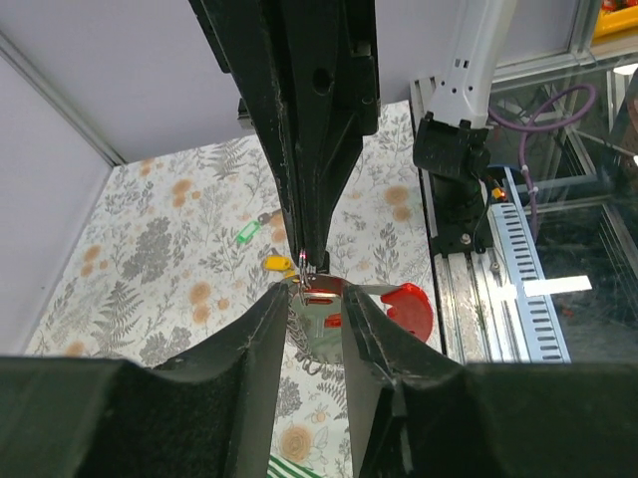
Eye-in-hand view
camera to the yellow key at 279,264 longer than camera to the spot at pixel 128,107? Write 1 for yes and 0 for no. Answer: 0
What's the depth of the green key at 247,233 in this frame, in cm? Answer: ~67.6 cm
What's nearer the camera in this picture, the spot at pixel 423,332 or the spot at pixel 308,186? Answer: the spot at pixel 308,186
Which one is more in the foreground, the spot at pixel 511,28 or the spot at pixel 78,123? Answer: the spot at pixel 511,28
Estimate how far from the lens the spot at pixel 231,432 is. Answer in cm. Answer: ~5.9 cm
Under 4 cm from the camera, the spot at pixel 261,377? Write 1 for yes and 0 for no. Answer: 0
